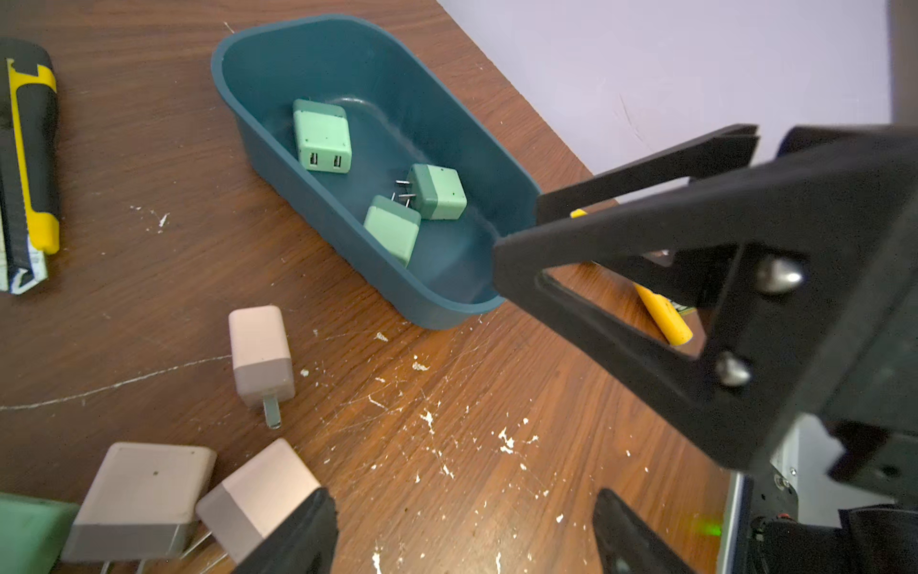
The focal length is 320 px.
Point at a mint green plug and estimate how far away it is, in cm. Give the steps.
Position in the image: (438, 202)
Opposite edges: (411, 191), (464, 192)
Span in pixels = √((464 - 411)² + (192 - 191)²) = 53 px
True span ≈ 4.8 cm
Depth = focal length · true span / span in pixels = 320 · 4.8 / 53 = 29.0 cm
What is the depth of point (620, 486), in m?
0.29
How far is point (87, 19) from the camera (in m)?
0.24
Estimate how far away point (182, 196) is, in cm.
22.5
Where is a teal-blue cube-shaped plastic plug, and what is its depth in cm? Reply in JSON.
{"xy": [320, 120], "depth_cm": 26.0}
